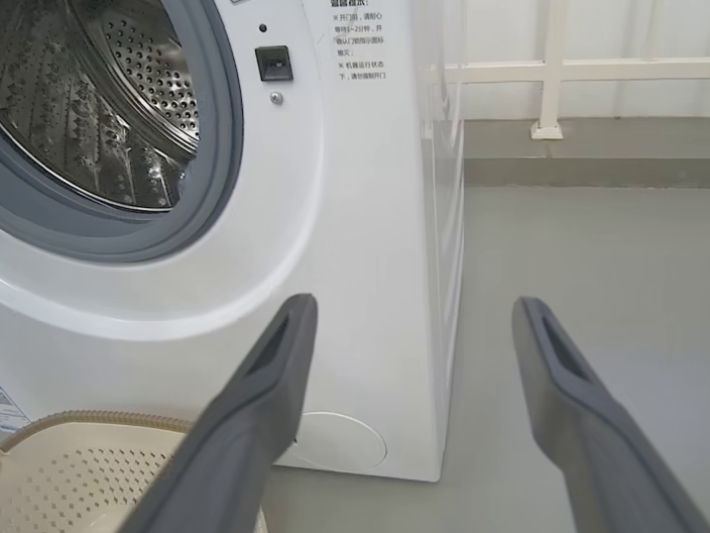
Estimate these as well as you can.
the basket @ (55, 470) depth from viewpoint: 53.7 centimetres
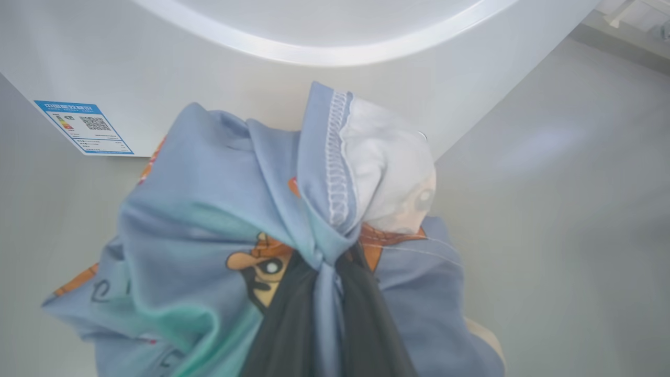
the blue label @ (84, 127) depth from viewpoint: 29.8 centimetres
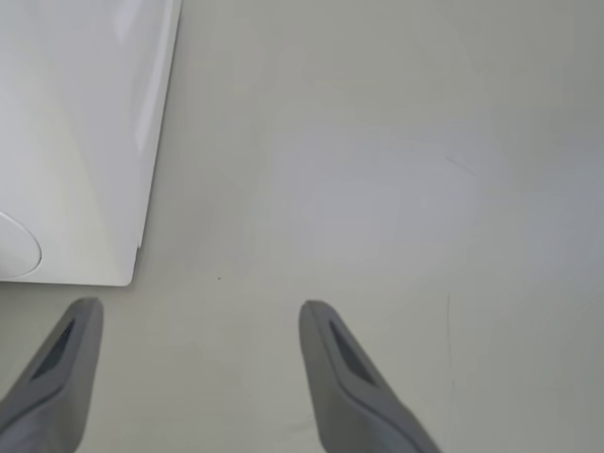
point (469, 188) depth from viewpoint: 44.0 centimetres
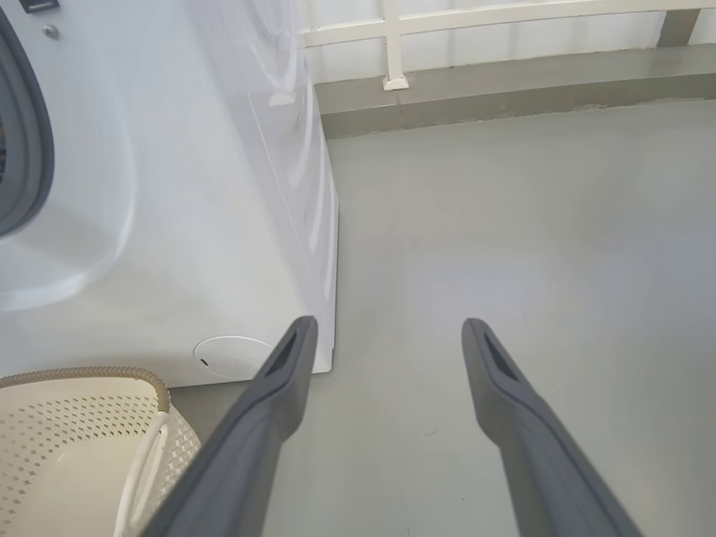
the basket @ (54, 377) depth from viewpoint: 40.1 centimetres
